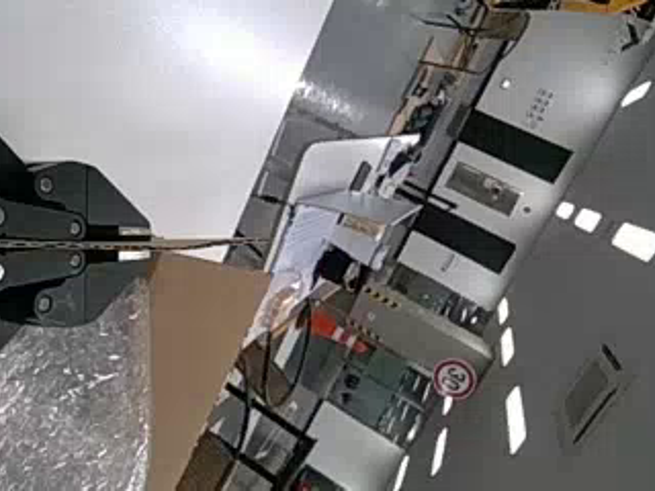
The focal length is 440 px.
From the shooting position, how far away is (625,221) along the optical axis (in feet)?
17.206

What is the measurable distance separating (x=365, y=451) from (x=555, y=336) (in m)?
6.421

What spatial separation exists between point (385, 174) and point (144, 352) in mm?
1523

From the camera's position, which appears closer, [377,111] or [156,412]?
[156,412]

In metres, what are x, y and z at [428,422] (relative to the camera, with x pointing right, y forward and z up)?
(2.285, 9.987, -4.006)

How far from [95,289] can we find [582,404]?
458.3cm

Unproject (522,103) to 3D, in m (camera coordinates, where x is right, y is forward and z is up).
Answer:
(4.136, 9.320, 3.020)

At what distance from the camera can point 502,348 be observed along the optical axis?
753.3cm

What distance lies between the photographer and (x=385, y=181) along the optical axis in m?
1.695

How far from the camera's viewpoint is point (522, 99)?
9.299 metres

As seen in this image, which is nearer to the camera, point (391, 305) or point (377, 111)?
point (377, 111)

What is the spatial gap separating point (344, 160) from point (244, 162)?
2.396 feet

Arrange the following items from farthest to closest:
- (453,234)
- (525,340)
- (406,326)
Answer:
(453,234) > (406,326) > (525,340)

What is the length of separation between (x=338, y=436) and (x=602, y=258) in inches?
292.39

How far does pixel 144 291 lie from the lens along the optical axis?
19.2 centimetres

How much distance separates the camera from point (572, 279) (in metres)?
5.997

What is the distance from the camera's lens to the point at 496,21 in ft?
12.469

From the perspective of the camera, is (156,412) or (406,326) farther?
(406,326)

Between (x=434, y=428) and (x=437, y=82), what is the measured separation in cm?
707.4

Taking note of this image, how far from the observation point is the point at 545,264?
25.863 ft

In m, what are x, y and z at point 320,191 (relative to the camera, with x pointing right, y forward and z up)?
(-0.019, 1.166, 0.143)

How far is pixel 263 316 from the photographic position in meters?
1.201

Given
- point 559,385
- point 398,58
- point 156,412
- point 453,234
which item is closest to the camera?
point 156,412
